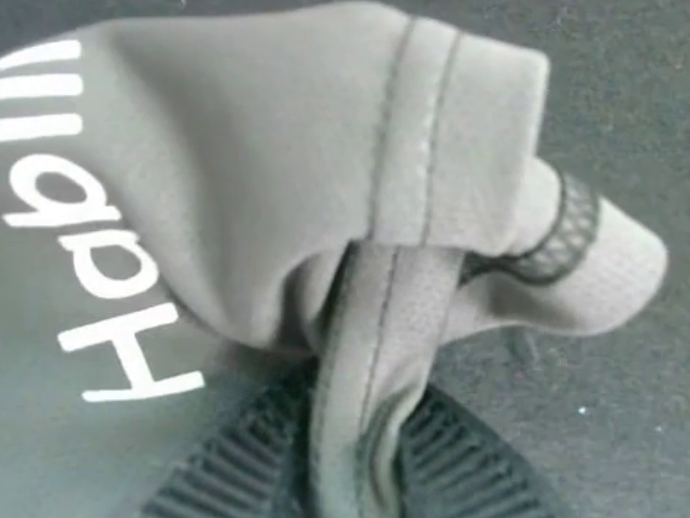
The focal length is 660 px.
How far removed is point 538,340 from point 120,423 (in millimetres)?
90

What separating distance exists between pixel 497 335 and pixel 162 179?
77 mm

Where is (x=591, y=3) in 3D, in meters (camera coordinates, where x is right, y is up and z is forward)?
(0.066, 0.069, 0.175)

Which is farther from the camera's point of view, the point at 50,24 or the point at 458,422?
the point at 50,24

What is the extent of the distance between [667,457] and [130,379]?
0.117 meters

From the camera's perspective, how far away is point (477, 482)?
9.6 centimetres

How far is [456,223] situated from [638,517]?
0.086 m

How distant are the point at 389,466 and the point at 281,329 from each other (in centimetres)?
3.4

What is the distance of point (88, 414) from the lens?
13.6 cm

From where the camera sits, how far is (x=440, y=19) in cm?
16.6

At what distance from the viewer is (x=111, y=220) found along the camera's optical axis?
131mm

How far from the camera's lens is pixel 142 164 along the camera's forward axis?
5.01 inches

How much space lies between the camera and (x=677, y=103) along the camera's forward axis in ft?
0.561

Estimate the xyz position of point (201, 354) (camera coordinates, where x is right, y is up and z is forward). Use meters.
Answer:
(-0.029, -0.019, 0.135)

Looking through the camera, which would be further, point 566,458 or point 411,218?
point 566,458

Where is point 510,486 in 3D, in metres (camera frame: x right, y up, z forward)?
(0.024, -0.033, 0.095)

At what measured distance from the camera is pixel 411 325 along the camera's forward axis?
4.30 inches

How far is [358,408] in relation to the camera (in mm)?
110

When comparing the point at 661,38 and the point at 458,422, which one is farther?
the point at 661,38

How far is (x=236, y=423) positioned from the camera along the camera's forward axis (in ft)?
0.361
